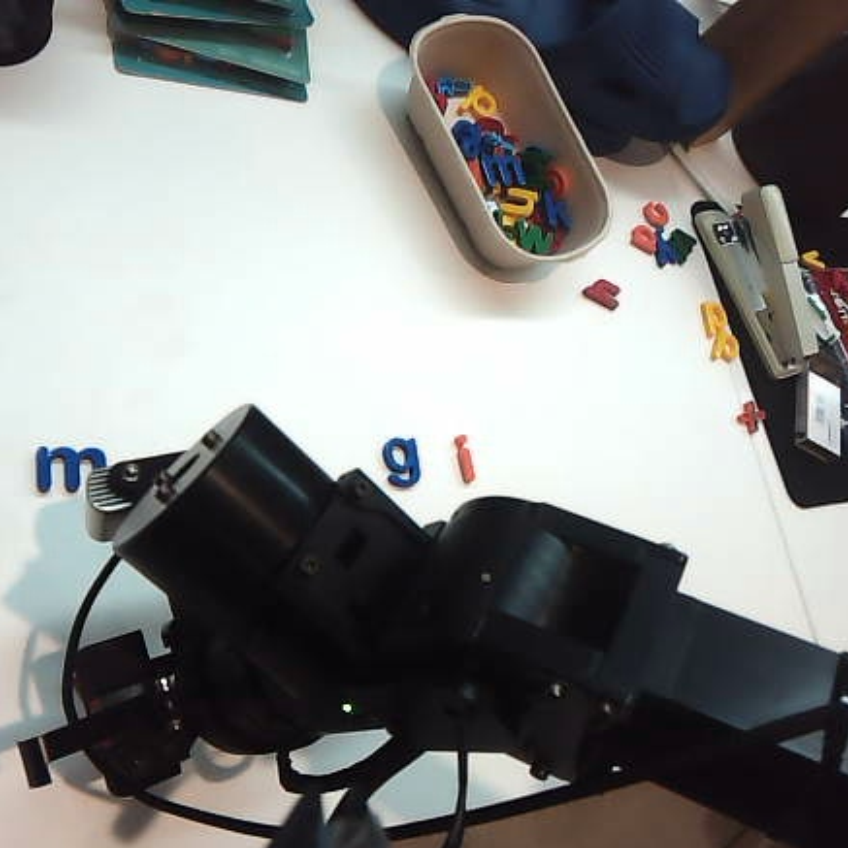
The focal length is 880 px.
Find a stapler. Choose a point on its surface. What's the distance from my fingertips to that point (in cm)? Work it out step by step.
Where the fingertips would meet: at (332, 821), depth ≈ 9.5 cm
Stapler: at (753, 251), depth ≈ 75.6 cm
Forward = object depth − fingertip depth = 75.6 − 9.5 = 66.1 cm
Right of the fingertips ≈ 29.6 cm
Down from the fingertips ≈ -22.3 cm
Straight-line distance = √(forward² + right² + down²) = √(66.1² + 29.6² + (-22.3)²) = 75.8 cm
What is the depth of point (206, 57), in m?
0.57
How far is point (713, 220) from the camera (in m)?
0.77
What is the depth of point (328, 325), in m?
0.56
